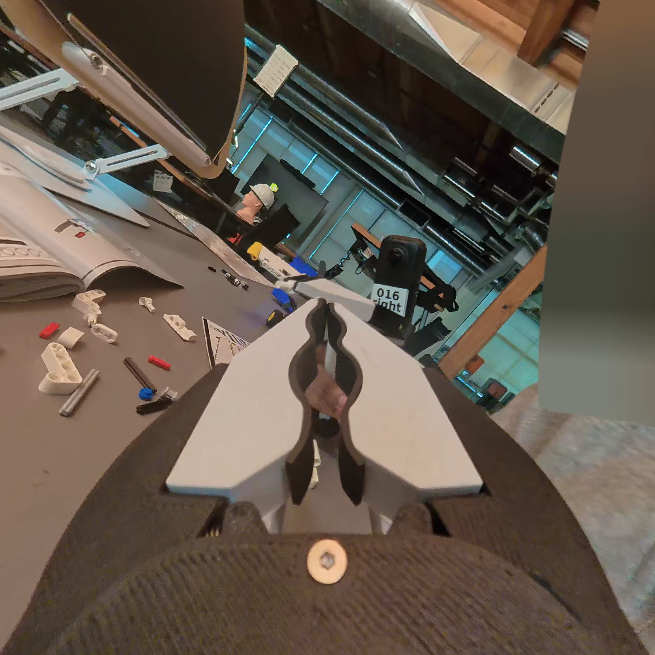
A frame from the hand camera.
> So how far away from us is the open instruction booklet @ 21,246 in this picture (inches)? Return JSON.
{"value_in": 8.1}
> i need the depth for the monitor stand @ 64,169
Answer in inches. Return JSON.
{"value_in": 17.4}
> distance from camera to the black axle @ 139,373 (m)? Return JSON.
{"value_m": 0.213}
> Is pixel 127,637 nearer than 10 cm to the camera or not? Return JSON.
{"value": true}
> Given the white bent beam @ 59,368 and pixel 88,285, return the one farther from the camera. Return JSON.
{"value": "pixel 88,285"}
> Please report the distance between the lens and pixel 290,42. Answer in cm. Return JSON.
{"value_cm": 493.3}
